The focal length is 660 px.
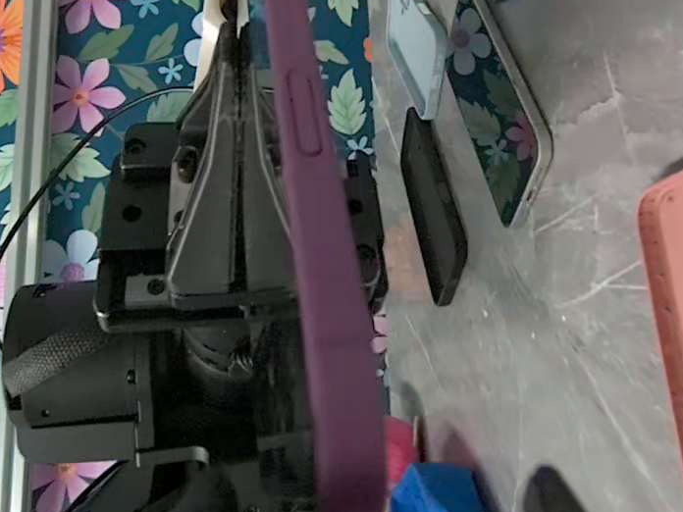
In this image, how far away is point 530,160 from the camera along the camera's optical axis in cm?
35.1

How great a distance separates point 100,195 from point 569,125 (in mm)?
610

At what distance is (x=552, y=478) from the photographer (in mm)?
95

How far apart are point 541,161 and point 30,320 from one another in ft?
0.823

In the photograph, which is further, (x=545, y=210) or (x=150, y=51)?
(x=150, y=51)

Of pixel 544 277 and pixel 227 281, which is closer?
pixel 227 281

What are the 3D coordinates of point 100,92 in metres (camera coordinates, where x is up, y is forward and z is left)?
(0.188, 0.782, 0.287)

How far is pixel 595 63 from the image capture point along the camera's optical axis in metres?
0.290

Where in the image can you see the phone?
(305, 164)

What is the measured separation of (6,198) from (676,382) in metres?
0.724

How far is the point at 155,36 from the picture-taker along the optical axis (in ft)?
2.598

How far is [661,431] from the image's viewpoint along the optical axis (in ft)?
0.902

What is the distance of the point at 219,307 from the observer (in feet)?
0.791

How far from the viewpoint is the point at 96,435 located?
0.948 feet

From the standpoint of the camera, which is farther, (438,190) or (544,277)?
(438,190)

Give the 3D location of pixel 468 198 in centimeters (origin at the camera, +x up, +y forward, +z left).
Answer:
(4.1, 47.0, -9.3)

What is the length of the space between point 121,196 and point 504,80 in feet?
0.766

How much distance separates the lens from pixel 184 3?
79.7 centimetres
